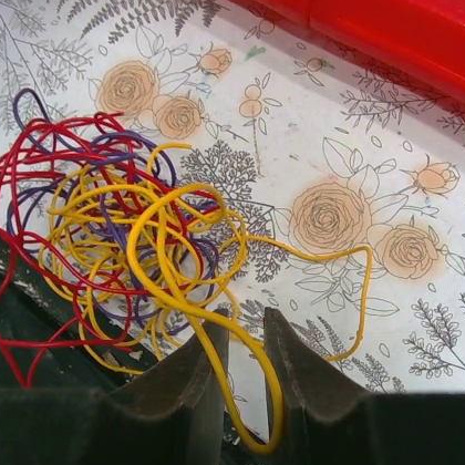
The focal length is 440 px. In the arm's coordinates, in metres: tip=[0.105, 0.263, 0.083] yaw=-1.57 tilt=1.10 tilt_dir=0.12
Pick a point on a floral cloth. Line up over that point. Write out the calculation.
Floral cloth: pixel (336, 153)
Where the gripper would land: (281, 332)
Offset right in the picture ≈ 0.031 m
Offset up in the picture ≈ 0.091 m
Picture right, in the arm's axes = (cos(yaw), sin(yaw)) = (cos(-1.57), sin(-1.57)) = (0.001, -1.000)
Picture up, in the arm's axes = (-sin(yaw), cos(yaw)) = (1.000, 0.001)
Move = offset right × picture right + offset up × picture up = 0.031 × (0.001, -1.000) + 0.091 × (1.000, 0.001) = (0.091, -0.031) m
Target = tip + move = (0.105, 0.263) + (0.091, -0.031) = (0.196, 0.232) m
Length of the move = √(0.091² + (-0.031)²) = 0.096 m
Lined up before the move (within 0.02 m)? 0.096 ≥ 0.02, so no
